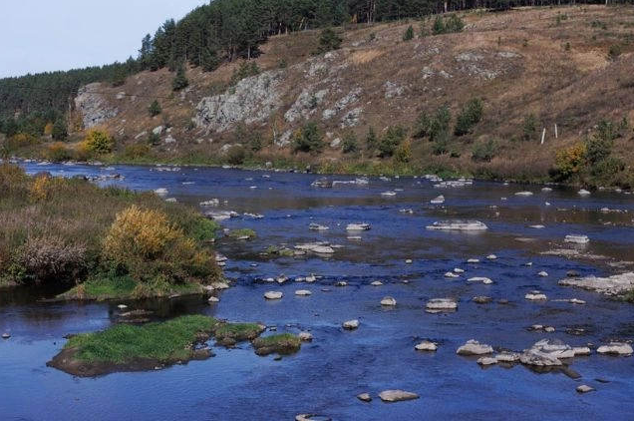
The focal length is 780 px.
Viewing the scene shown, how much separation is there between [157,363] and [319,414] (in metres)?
5.90

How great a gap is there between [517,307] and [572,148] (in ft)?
162

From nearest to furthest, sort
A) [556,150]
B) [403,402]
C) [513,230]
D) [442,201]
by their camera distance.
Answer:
[403,402] < [513,230] < [442,201] < [556,150]

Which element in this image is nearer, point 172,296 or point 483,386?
point 483,386

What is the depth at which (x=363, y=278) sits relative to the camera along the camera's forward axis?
32.6m

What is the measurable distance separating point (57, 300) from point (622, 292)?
21.0 metres

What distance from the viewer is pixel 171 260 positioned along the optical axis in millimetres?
29314

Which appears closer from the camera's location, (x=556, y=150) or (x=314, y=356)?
(x=314, y=356)

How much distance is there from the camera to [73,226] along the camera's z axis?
104 ft

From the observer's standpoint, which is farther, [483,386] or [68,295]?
[68,295]

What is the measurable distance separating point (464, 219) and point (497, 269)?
15195mm

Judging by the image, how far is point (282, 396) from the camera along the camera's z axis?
19175 mm

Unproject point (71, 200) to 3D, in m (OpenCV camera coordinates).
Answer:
(-12.63, -0.54, 39.91)

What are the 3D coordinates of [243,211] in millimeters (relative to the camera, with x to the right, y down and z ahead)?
(-5092, 104, 53969)

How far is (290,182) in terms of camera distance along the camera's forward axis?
77373 mm

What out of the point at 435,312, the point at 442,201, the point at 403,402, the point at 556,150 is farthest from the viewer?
the point at 556,150

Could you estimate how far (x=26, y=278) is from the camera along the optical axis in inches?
1176

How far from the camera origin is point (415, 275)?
33189 mm

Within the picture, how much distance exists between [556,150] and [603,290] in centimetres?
5087

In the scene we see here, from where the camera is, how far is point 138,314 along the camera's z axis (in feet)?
86.0

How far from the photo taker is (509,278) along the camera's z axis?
1283 inches

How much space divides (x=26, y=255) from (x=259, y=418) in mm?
15481

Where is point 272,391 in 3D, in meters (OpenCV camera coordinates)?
(-1.11, 4.54, 19.49)
